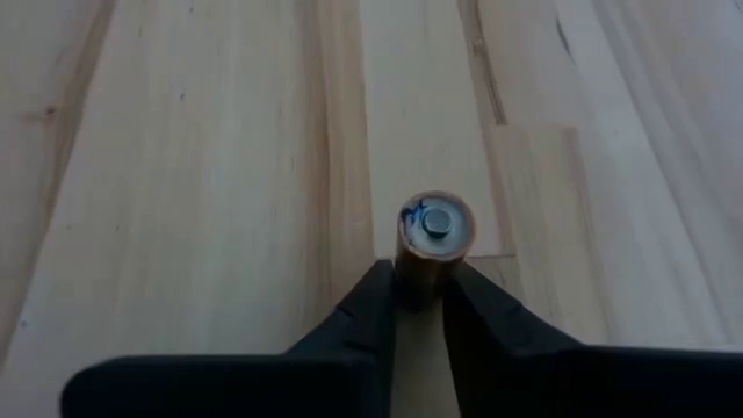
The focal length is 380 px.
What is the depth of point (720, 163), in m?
0.148
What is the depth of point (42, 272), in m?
0.100
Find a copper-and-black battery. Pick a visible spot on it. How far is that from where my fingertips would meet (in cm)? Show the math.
Where the fingertips would meet: pixel (411, 275), depth ≈ 10.9 cm
Copper-and-black battery: pixel (434, 220), depth ≈ 8.0 cm
Ahead = object depth - fingertip depth = 8.0 - 10.9 = -2.9 cm
Right of the fingertips ≈ 0.2 cm
Down from the fingertips ≈ -1.7 cm
Total distance = √(ahead² + right² + down²) = √((-2.9)² + 0.2² + (-1.7)²) = 3.4 cm
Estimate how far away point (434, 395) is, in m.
0.101
